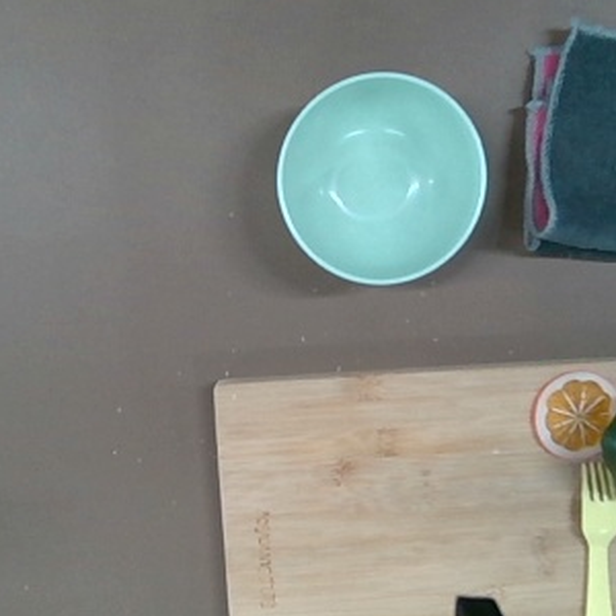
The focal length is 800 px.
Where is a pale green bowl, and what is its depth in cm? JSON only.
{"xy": [382, 159], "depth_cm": 49.1}
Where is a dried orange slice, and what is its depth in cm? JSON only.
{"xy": [578, 403], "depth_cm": 50.7}
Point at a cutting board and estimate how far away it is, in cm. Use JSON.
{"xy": [387, 495], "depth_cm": 52.0}
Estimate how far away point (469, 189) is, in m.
0.46
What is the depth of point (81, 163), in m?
0.50
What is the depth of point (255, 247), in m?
0.51
